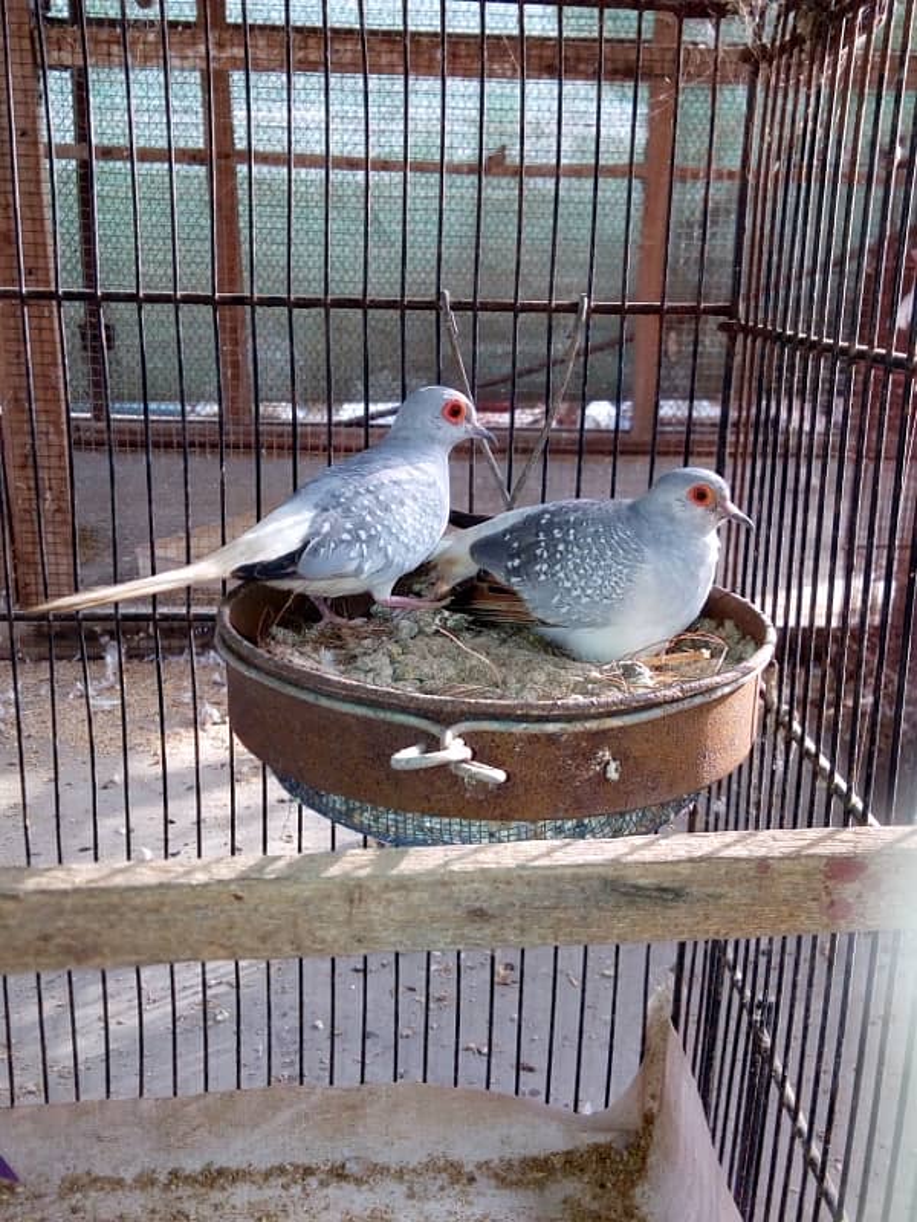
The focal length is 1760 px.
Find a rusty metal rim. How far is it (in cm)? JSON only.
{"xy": [482, 711], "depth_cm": 66.9}
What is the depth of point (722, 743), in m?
0.720
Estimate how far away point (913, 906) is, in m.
0.590
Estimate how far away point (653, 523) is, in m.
0.845
